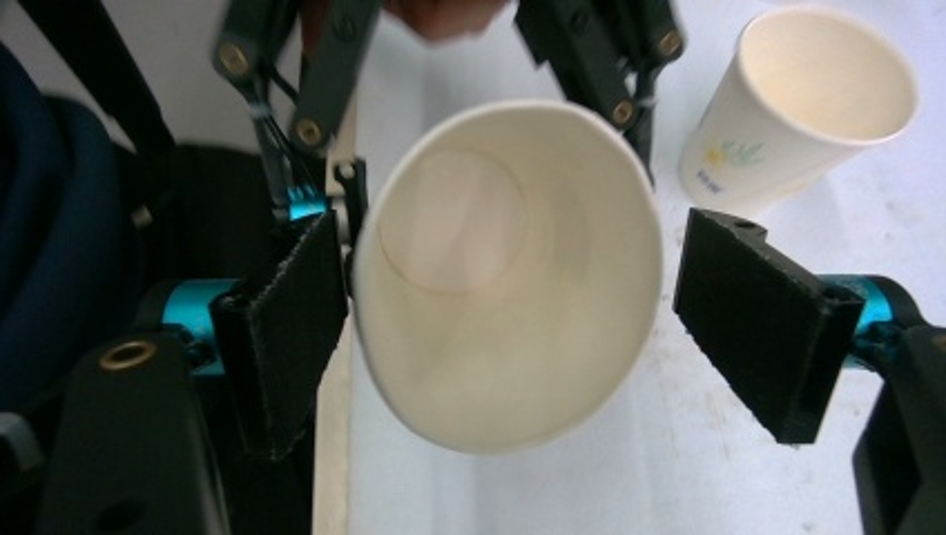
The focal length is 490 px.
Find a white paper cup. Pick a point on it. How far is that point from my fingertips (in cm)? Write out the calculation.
Where the fingertips would meet: pixel (511, 295), depth ≈ 11.2 cm
White paper cup: pixel (813, 101), depth ≈ 22.7 cm
Forward = object depth - fingertip depth = 22.7 - 11.2 = 11.5 cm
Right of the fingertips ≈ 15.2 cm
Down from the fingertips ≈ -8.5 cm
Total distance = √(forward² + right² + down²) = √(11.5² + 15.2² + (-8.5)²) = 20.9 cm
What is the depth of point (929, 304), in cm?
24.6
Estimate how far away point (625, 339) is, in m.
0.114
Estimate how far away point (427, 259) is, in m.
0.163
